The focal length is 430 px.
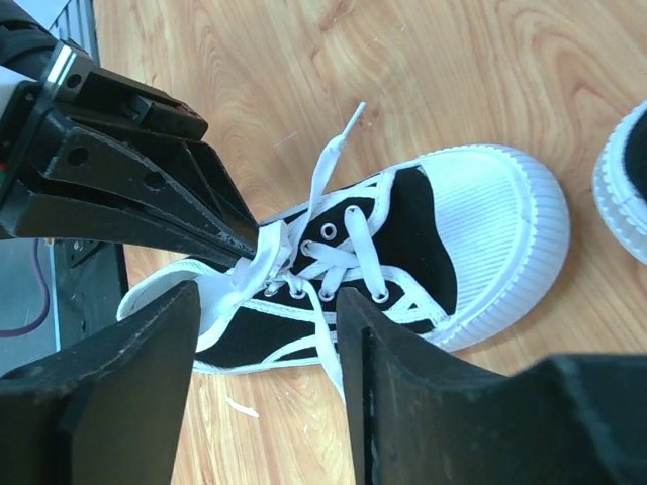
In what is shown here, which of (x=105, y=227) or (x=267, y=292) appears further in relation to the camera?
(x=267, y=292)

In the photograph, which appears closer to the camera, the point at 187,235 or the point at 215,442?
the point at 187,235

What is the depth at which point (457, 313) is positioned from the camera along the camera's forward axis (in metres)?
0.20

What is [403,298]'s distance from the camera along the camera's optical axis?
0.679ft

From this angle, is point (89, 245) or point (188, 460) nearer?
point (188, 460)

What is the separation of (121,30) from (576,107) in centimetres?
49.1

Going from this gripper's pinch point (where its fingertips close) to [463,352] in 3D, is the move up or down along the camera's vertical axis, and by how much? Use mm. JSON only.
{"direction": "down", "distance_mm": 39}

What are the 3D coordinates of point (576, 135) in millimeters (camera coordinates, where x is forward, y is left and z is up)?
(218, -121, 51)

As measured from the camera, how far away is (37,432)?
2.05 inches

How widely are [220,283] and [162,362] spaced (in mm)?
127

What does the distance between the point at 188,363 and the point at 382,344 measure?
7.2 cm

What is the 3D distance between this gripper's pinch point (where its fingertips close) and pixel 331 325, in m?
0.08

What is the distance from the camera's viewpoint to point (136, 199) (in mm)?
170

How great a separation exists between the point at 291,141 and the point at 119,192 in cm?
17.2

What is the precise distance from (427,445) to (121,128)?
157mm

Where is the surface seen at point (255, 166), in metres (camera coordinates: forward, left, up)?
(0.334, 0.054, 0.059)

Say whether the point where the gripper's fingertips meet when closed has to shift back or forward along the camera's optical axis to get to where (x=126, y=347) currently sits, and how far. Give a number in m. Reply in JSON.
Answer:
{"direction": "back", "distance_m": 0.059}

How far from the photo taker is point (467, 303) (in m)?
0.20

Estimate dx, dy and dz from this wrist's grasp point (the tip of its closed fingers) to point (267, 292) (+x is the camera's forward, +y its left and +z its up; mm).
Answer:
(82, 11, -10)

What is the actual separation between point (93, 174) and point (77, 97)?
3.0 centimetres

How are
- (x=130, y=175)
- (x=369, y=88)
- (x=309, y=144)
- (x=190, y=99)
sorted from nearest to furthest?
(x=130, y=175) < (x=369, y=88) < (x=309, y=144) < (x=190, y=99)

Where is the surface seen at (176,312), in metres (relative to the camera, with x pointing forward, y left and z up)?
(0.122, 0.043, -0.020)

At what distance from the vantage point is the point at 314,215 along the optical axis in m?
0.23

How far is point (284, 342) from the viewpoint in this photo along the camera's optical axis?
22.9cm

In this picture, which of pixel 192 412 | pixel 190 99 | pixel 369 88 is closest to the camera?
pixel 369 88

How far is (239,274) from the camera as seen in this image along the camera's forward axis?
211mm

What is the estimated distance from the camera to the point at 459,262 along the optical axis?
0.20 metres
